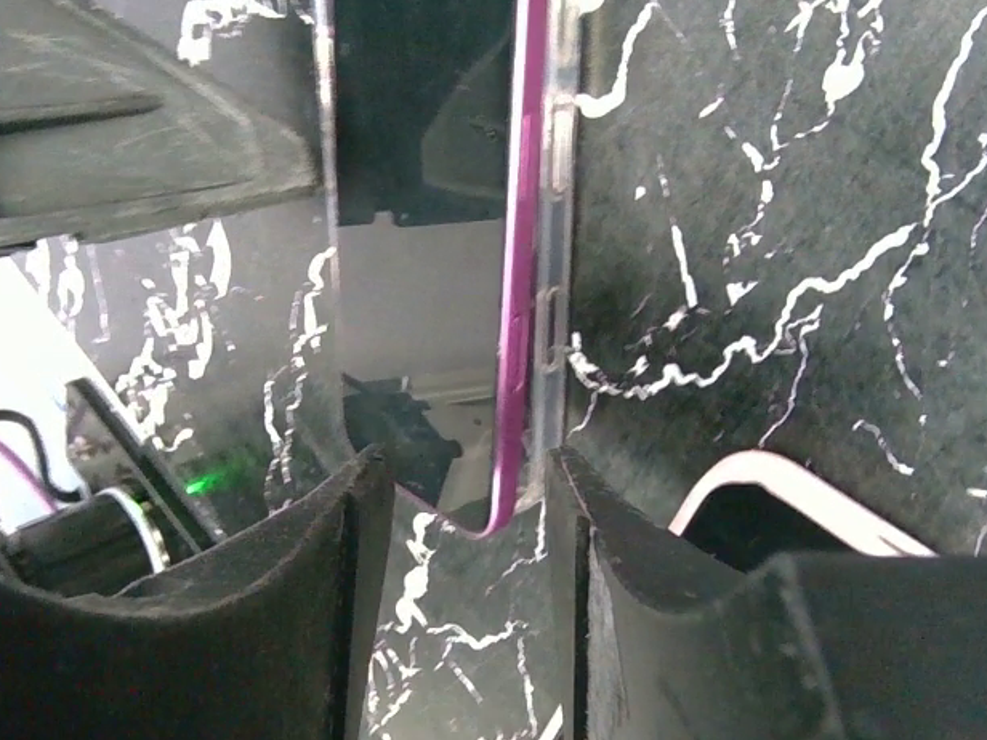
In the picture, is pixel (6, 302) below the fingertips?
No.
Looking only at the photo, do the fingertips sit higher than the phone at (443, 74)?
No.
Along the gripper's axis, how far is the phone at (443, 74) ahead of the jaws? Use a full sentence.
Projected onto the approach axis, the distance from the fingertips to the phone at (443, 74) comes to 6.5 cm.
